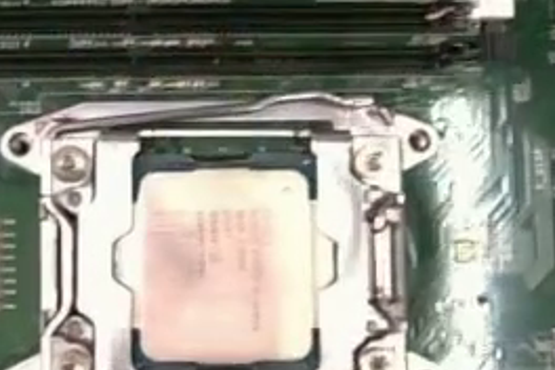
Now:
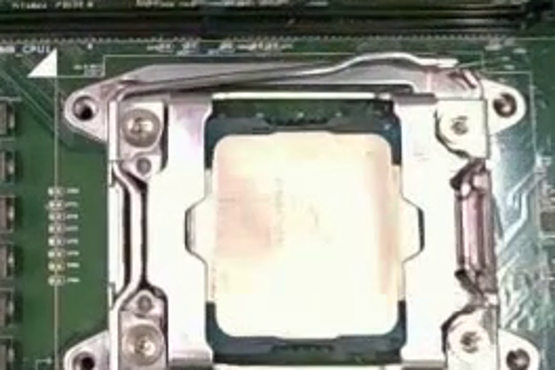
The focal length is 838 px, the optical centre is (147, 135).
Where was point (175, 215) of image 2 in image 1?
[103, 246]
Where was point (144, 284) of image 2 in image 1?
[74, 311]
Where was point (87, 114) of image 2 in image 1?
[22, 149]
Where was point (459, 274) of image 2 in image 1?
[372, 302]
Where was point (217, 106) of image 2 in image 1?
[144, 143]
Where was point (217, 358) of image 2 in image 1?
out of view
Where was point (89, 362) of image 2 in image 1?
out of view
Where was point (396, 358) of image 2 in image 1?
out of view
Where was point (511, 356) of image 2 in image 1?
out of view
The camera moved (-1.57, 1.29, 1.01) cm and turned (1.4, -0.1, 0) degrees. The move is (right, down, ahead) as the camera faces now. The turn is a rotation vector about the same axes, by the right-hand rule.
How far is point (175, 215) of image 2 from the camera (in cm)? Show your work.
Same point in image 1: (103, 246)
Lens distortion: small
Corrected for the turn = (103, 246) rotated by (-1.4, 0.1, 0) degrees = (104, 267)
Parallax in x = 104 - 175 = -71 px
Pixels from centre = 104 - 147 = -43 px
Depth = (focal length * move right - pixels from centre * move ahead) / parallax = (838 * (-1.57) - (-43) * 1.01) / (-71) = (-1315.66 - (-43.43)) / (-71) = -1272.23 / (-71) = 17.9 cm
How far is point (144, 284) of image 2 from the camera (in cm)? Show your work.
Same point in image 1: (74, 311)
Lens distortion: small
Corrected for the turn = (74, 311) rotated by (-1.4, 0.1, 0) degrees = (75, 332)
Parallax in x = 75 - 144 = -69 px
Pixels from centre = 75 - 147 = -72 px
Depth = (focal length * move right - pixels from centre * move ahead) / parallax = (838 * (-1.57) - (-72) * 1.01) / (-69) = (-1315.66 - (-72.72)) / (-69) = -1242.94 / (-69) = 18.0 cm
